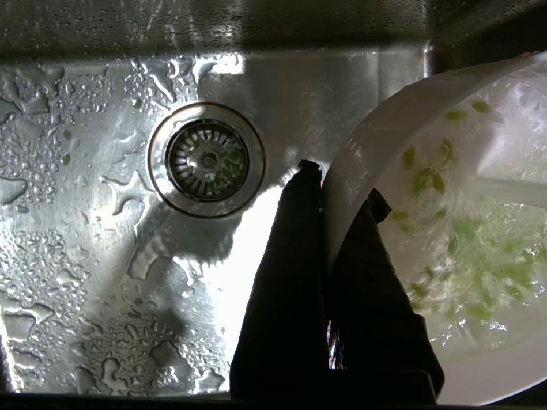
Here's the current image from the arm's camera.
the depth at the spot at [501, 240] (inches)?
Close to 6.4 in.
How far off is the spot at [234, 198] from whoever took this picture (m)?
It's about 0.412 m away.
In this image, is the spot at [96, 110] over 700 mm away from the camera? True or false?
false
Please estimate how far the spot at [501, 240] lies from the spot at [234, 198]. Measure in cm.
Estimated: 28.8 cm.
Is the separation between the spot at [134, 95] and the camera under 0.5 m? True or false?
true
